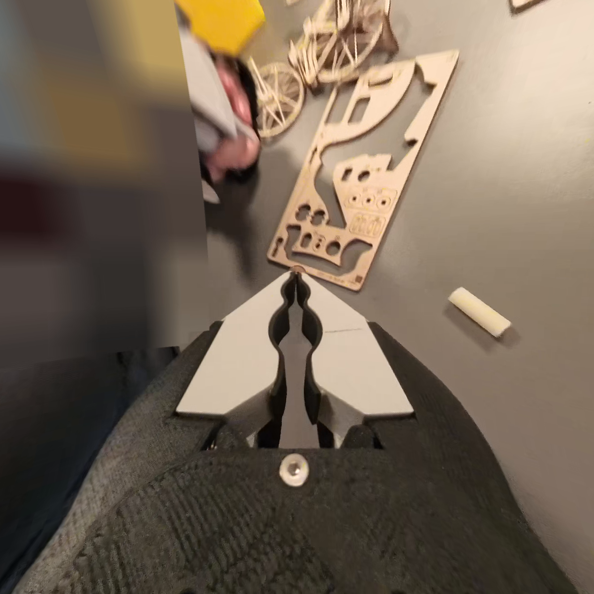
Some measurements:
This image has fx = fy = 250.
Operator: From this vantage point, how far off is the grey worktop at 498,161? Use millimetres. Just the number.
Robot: 140
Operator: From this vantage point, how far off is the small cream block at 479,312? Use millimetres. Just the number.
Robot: 125
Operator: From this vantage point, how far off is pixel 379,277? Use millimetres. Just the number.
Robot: 164
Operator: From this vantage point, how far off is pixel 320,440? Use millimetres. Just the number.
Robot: 163
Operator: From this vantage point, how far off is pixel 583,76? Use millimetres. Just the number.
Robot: 127
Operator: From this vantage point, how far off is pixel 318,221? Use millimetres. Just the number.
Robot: 198
